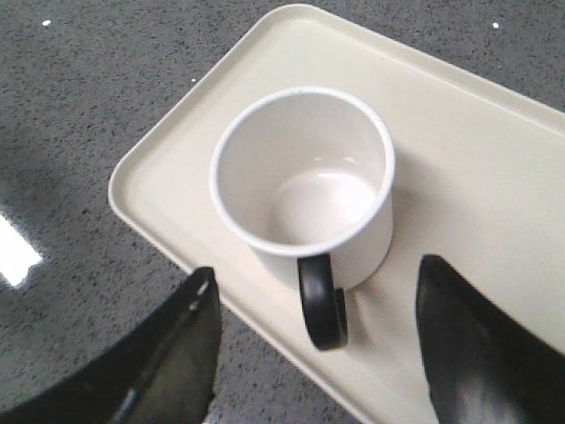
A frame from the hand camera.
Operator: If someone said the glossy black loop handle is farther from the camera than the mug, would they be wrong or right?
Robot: wrong
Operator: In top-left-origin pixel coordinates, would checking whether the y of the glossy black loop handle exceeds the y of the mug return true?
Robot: yes
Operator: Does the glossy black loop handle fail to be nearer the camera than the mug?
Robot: no
